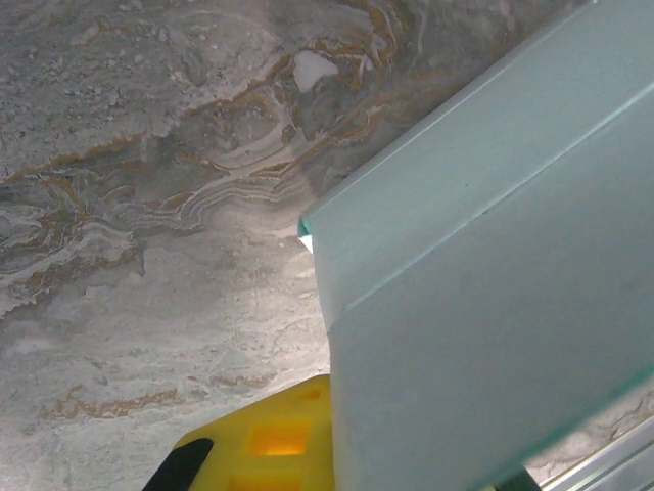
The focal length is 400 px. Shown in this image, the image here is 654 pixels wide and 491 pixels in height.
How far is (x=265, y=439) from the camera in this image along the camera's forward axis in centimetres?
7.0

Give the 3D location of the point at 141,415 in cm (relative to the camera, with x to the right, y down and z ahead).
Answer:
(-10.5, 9.4, 21.9)

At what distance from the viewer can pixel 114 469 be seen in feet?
0.731

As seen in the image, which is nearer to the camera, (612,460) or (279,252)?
(279,252)

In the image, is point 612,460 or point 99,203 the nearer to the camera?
point 99,203

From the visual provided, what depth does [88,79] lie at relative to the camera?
0.618 feet

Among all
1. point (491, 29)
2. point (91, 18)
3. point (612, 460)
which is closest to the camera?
point (91, 18)

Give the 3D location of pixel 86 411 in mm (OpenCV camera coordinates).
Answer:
(-133, 90, 215)

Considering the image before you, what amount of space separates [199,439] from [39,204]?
0.188 meters

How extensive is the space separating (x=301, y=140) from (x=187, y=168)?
5.9cm

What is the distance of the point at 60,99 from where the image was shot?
0.618 ft

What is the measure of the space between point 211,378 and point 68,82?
0.165 metres

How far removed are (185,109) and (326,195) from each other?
0.266ft

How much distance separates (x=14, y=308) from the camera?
0.202 meters

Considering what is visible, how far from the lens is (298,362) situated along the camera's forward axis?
0.738ft

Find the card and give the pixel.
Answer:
[491, 307]

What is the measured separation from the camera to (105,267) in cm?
20.4

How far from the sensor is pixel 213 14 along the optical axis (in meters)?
0.190
